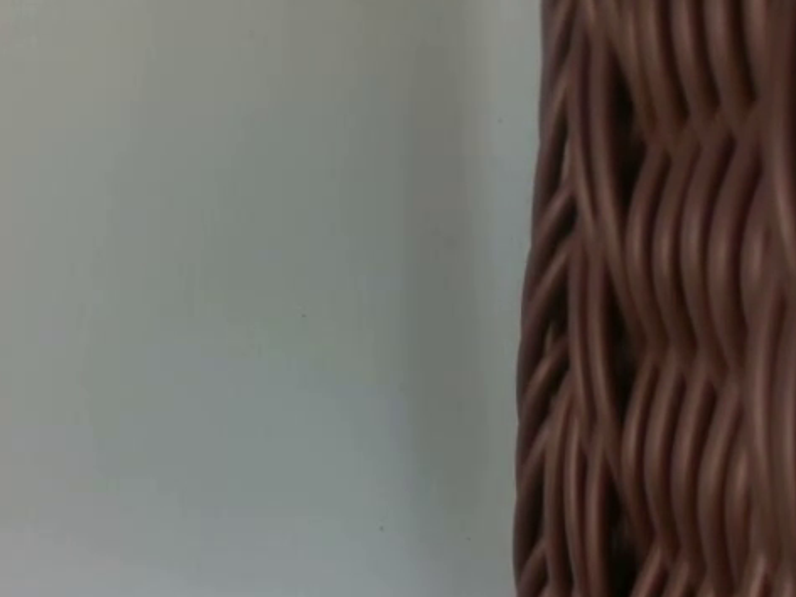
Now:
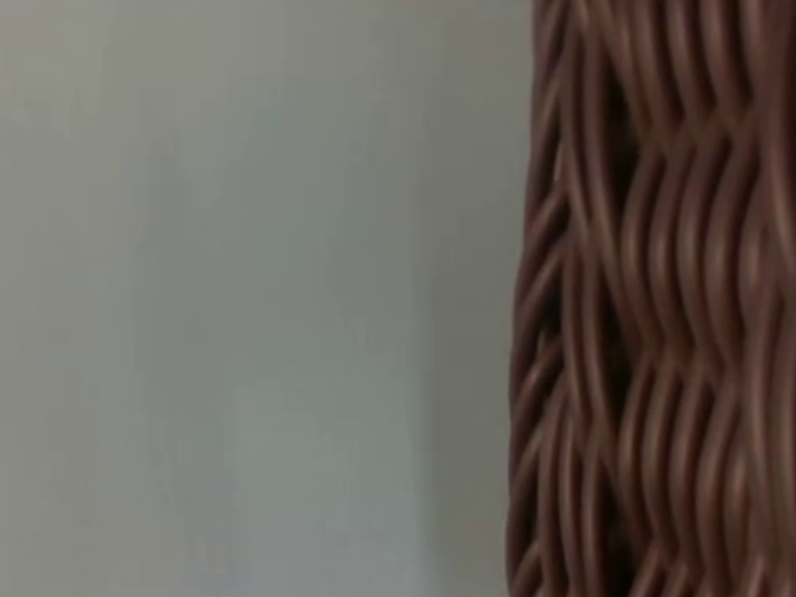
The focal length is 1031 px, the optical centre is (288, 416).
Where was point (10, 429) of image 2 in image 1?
out of view
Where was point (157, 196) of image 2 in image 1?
[56, 220]
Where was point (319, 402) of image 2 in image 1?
[197, 411]
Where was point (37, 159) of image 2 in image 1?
out of view
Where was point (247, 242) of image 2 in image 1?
[137, 265]
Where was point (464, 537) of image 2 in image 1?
[323, 538]
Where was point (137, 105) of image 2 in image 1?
[42, 138]
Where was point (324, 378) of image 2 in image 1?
[202, 391]
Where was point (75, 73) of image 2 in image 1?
out of view
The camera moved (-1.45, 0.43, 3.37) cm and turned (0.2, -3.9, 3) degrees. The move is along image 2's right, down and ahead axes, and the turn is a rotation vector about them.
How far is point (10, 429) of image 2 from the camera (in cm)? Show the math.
Same point in image 1: out of view, so can't triangulate
Depth: about 24.5 cm
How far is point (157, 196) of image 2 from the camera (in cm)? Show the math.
Same point in image 1: (56, 220)
Lens distortion: small
Corrected for the turn = (56, 220) rotated by (-0.2, 3.9, -3) degrees = (119, 237)
Shift in y = 237 - 196 = 41 px
Pixels from centre = 237 - 416 = -179 px
Depth = (focal length * move down - pixels from centre * move ahead) / shift = (1031 * 0.43 - (-179) * 3.37) / 41 = (443.33 - (-603.23)) / 41 = 1046.56 / 41 = 25.5 cm
